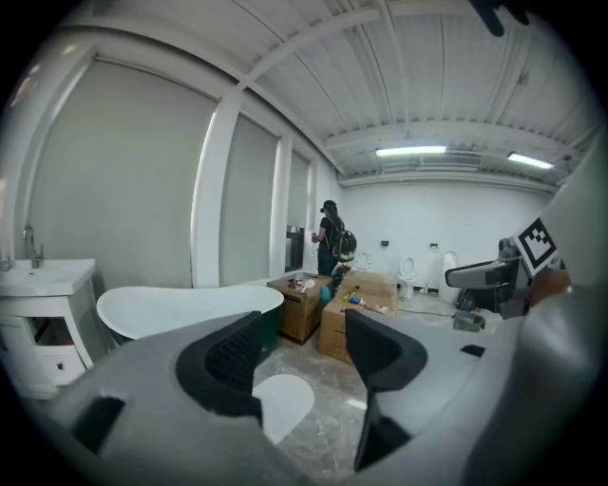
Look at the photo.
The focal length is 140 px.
What's the z-distance of the spot at pixel <298, 240> from the camera? Reply in plain English.
The spot at pixel <298, 240> sits 2.7 m from the camera.
How far does the camera sit from the spot at pixel <280, 181>? Reply in plain English.
From the lens, the spot at pixel <280, 181> is about 1.9 m away.
How far is the spot at pixel <190, 240> from where the picture was taken? Reply in plain English.
The depth of the spot at pixel <190, 240> is 1.1 m.
Quick check: how far is the spot at pixel <190, 240> from the spot at pixel <280, 181>? Reply in plain English.
The distance separating the spot at pixel <190, 240> and the spot at pixel <280, 181> is roughly 1.4 m.
Depth estimate for the spot at pixel <423, 191>, please. Reply in plain English.
Looking through the camera, the spot at pixel <423, 191> is about 2.7 m away.
Work out how far the spot at pixel <424, 239> is from the camera's viewpoint. Reply in plain English.
The estimated depth of the spot at pixel <424, 239> from the camera is 2.7 m.
How do the spot at pixel <388, 203> and the spot at pixel <244, 259> compare, which is closer to the camera? Reply in plain English.
Comparing how far the spot at pixel <388, 203> and the spot at pixel <244, 259> are from the camera, the nearer is the spot at pixel <244, 259>.
How far is the spot at pixel <244, 259> away from the spot at pixel <424, 239>? Reply in plain English.
A straight line from the spot at pixel <244, 259> to the spot at pixel <424, 239> would be 3.7 m long.
